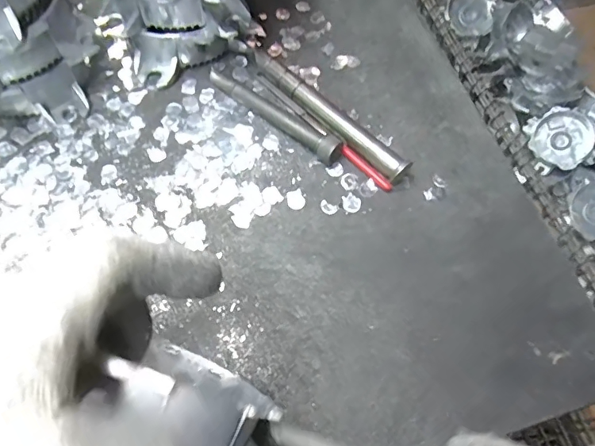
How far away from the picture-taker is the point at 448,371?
343 millimetres

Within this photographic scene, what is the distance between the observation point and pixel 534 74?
1103 millimetres

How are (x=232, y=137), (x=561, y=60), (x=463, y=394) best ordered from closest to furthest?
1. (x=463, y=394)
2. (x=232, y=137)
3. (x=561, y=60)

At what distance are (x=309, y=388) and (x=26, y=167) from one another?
0.308 metres

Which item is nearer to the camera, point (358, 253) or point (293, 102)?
point (358, 253)

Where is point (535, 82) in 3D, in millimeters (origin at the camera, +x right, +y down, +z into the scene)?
(555, -327, 1107)

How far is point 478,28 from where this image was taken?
1.172 m

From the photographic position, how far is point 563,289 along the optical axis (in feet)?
1.222

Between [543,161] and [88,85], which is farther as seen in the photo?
[543,161]

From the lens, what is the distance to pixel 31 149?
1.398ft

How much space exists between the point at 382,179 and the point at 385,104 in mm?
92

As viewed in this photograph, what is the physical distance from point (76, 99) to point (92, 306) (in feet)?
1.063

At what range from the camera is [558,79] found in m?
1.085

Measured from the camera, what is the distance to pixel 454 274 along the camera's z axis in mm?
380

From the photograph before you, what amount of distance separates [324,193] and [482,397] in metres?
0.199

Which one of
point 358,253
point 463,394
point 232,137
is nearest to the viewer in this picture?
point 463,394

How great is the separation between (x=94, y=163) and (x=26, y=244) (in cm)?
8.8

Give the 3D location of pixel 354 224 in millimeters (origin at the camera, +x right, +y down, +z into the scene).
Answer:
(47, 1, 397)

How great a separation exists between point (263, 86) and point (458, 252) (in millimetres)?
239

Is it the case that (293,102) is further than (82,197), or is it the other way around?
(293,102)

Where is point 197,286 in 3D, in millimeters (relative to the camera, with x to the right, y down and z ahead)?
(-45, 28, 213)

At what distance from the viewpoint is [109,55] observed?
489 mm

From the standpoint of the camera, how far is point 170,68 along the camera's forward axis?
0.460m
